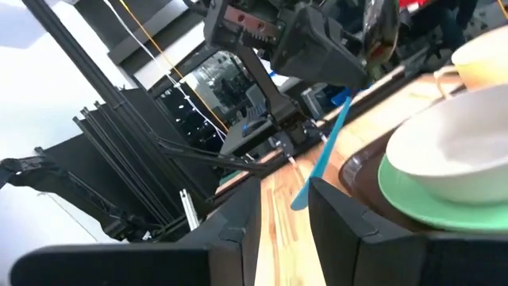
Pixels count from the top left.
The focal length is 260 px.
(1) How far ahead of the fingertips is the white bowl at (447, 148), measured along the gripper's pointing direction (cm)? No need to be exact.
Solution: The fingertips would draw even with the white bowl at (447, 148) after a forward move of 23 centimeters.
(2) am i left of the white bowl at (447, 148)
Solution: yes
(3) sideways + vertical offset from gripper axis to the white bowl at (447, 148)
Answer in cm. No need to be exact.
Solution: The alignment correction needed for the white bowl at (447, 148) in the gripper's frame is 25 centimeters right and 7 centimeters down.
